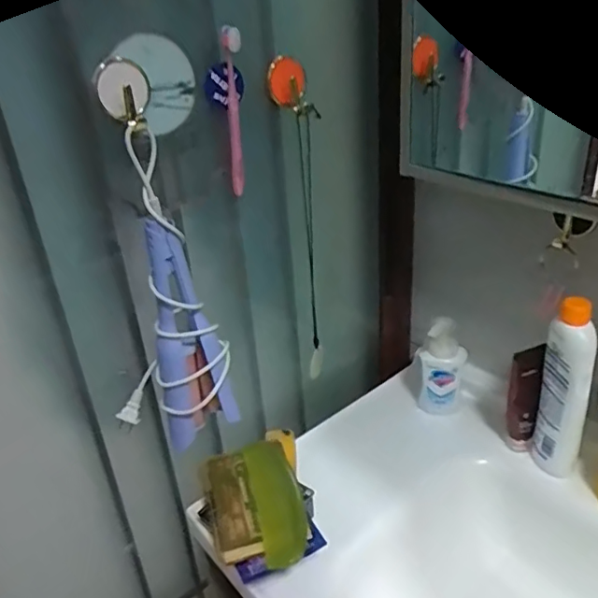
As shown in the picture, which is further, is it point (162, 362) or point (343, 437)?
point (343, 437)

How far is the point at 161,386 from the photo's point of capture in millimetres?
666

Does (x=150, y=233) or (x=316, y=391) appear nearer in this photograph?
(x=150, y=233)

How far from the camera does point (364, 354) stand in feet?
3.09

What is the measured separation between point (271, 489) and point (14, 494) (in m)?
0.41

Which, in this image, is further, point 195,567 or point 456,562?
point 195,567

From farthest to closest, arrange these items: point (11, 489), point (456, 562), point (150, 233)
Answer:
point (11, 489)
point (456, 562)
point (150, 233)

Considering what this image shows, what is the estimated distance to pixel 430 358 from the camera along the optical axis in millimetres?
840

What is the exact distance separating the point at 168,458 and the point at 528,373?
503 mm

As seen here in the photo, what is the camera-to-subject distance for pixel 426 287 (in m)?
0.96

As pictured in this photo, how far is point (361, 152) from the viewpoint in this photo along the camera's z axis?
819mm

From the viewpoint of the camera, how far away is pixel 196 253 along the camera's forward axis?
703 mm

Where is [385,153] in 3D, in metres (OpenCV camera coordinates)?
(0.129, -0.216, 0.827)

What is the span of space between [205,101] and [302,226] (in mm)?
224

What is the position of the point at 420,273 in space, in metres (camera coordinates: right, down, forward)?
(0.210, -0.045, 0.965)

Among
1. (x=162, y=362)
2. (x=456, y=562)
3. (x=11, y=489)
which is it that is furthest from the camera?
(x=11, y=489)

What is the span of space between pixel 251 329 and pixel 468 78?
0.51 metres

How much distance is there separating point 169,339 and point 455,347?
0.43 metres

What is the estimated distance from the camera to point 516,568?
72.8 centimetres

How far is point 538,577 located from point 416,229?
20.80 inches

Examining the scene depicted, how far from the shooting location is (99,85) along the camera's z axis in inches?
21.60

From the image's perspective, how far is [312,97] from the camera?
721 millimetres

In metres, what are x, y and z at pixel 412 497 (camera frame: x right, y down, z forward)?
(0.157, 0.275, 0.771)
